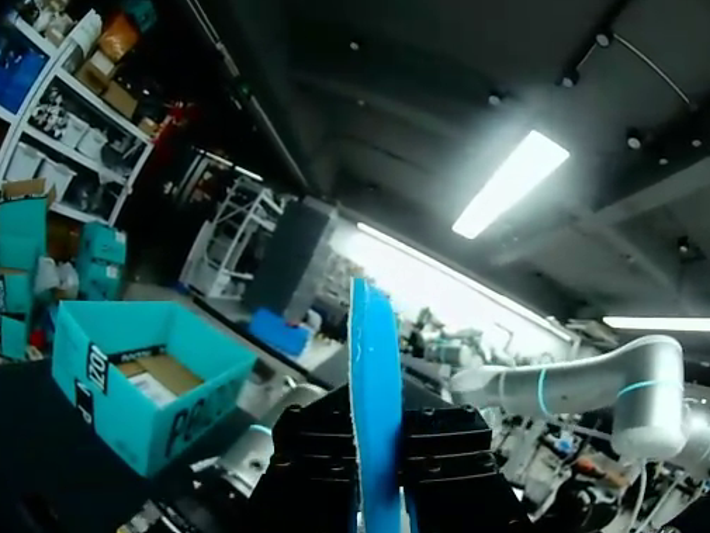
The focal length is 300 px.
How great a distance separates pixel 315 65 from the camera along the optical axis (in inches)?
106.05

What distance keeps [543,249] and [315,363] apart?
10.869 ft

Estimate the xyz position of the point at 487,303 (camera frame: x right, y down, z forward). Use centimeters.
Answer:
(228.8, 63.1, 477.7)

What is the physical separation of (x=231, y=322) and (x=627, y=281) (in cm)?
425.6

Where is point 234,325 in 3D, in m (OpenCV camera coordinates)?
(-0.599, 0.284, 1.358)

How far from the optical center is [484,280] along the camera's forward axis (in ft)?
15.371

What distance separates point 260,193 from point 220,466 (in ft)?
13.744

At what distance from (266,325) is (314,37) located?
2708mm

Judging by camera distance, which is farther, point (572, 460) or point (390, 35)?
point (390, 35)

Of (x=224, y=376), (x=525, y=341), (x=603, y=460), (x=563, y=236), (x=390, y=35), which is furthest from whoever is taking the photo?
(x=525, y=341)

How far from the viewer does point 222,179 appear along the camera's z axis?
3849 millimetres

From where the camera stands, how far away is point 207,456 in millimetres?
440

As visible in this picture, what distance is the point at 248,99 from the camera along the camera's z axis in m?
2.985

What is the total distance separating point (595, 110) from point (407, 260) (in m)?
3.922

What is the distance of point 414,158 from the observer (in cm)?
346.1

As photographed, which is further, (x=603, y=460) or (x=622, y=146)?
(x=622, y=146)

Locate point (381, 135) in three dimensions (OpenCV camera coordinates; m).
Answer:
(0.301, -1.600, 3.375)

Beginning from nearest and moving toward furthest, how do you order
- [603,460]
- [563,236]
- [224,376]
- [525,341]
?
1. [224,376]
2. [603,460]
3. [563,236]
4. [525,341]

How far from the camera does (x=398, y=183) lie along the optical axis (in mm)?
4241

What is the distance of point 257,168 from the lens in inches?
168.76

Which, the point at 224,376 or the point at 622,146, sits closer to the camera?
the point at 224,376

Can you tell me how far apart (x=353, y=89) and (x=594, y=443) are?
13.033 feet

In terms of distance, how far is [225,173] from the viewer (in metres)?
3.837
